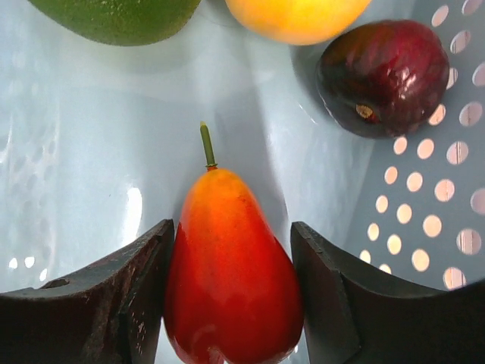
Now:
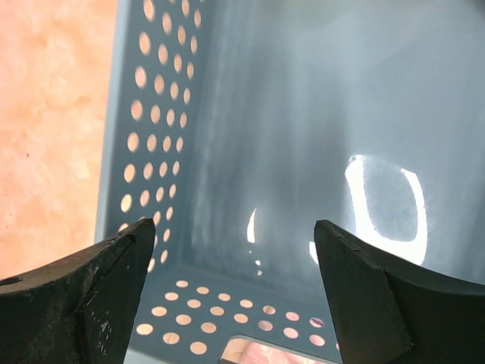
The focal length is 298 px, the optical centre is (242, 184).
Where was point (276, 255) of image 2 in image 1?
out of view
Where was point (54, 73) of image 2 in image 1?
out of view
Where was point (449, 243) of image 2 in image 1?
out of view
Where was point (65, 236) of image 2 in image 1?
out of view
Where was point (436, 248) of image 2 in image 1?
out of view
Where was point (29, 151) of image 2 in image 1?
out of view
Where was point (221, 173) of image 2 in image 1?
out of view
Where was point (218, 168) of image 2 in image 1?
out of view
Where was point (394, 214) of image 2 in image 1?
out of view
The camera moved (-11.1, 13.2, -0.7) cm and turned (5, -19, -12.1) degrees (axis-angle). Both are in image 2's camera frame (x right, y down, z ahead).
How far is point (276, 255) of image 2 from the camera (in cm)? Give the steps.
In image 1: out of view, so can't triangulate
Estimated depth: about 20.4 cm
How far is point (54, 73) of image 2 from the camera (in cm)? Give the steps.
In image 1: out of view, so can't triangulate
Estimated depth: about 22.3 cm
